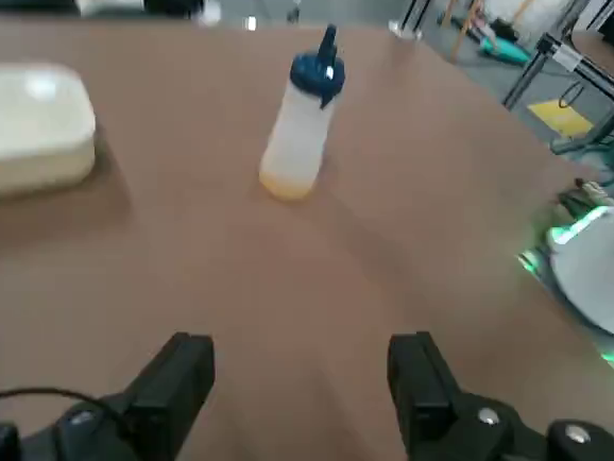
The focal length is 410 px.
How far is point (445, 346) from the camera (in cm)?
41.7
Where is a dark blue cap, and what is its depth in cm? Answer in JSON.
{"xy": [319, 72], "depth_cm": 36.8}
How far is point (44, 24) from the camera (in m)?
0.560
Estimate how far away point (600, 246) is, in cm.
46.8
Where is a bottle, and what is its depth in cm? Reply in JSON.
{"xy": [292, 157], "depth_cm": 43.8}
